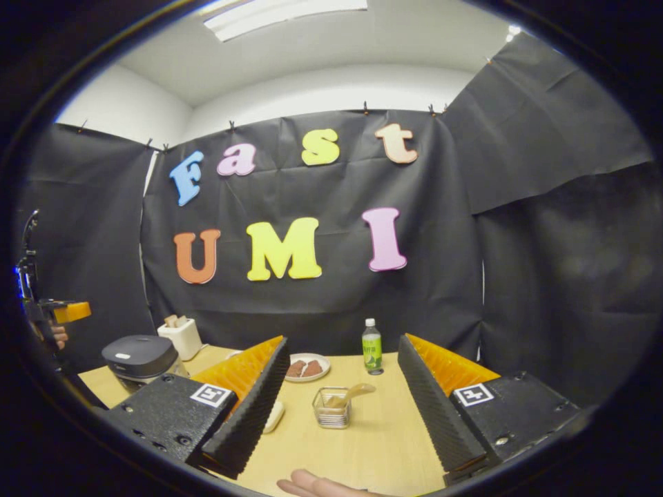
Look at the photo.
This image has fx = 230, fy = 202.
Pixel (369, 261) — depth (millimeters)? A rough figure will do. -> 960 mm
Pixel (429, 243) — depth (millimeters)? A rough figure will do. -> 936 mm
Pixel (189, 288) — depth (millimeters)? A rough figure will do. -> 996 mm
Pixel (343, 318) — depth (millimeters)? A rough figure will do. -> 943 mm
